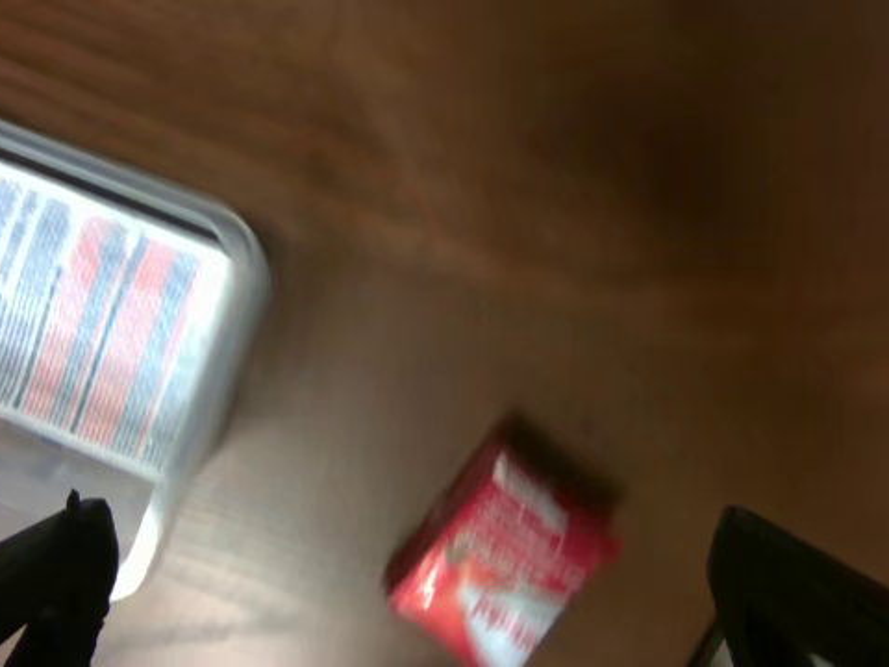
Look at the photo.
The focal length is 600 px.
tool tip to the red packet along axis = 12.4 centimeters.
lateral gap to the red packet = Right 4.2 centimeters.
